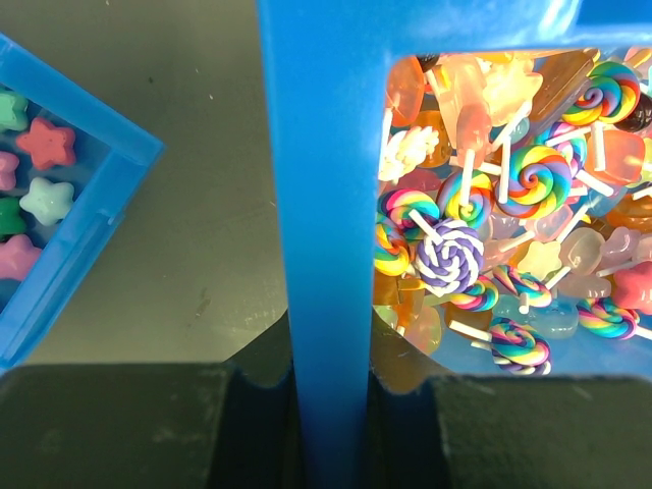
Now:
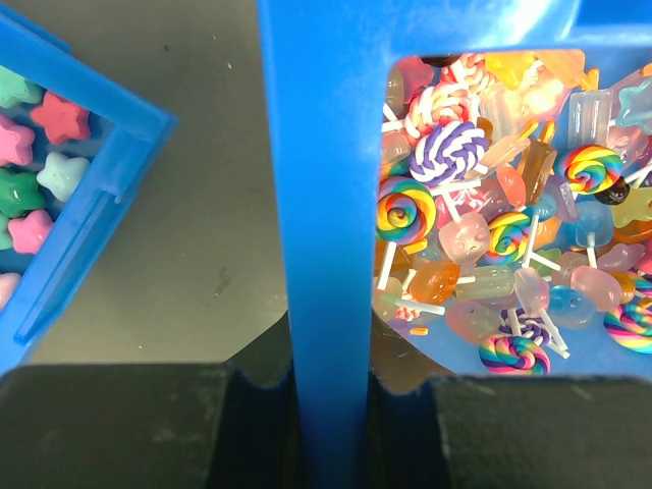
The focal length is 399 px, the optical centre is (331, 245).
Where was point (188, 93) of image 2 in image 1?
[172, 121]
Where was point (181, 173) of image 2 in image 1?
[164, 197]
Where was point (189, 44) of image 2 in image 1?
[173, 76]
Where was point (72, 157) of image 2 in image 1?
[57, 182]
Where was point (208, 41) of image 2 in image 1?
[191, 74]
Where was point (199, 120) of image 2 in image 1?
[182, 147]
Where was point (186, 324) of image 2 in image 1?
[168, 345]
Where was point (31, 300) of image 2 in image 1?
[18, 322]
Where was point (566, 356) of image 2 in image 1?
hidden
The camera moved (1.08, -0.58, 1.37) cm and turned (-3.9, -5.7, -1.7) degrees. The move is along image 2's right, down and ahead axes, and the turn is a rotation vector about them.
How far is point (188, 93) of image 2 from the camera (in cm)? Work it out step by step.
In image 1: (172, 121)
Lens distortion: small
Corrected for the turn = (172, 121) rotated by (3.9, 5.7, 1.7) degrees = (217, 91)
Parallax in x = 217 - 188 = 29 px
Pixels from centre = 217 - 331 = -114 px
Depth = (focal length * move right - pixels from centre * move ahead) / parallax = (399 * 1.08 - (-114) * 1.37) / 29 = (430.92 - (-156.18)) / 29 = 587.1 / 29 = 20.2 cm
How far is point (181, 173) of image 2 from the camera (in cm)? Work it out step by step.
In image 1: (164, 197)
Lens distortion: small
Corrected for the turn = (164, 197) rotated by (3.9, 5.7, 1.7) degrees = (209, 167)
Parallax in x = 209 - 181 = 28 px
Pixels from centre = 209 - 331 = -122 px
Depth = (focal length * move right - pixels from centre * move ahead) / parallax = (399 * 1.08 - (-122) * 1.37) / 28 = (430.92 - (-167.14)) / 28 = 598.06 / 28 = 21.4 cm
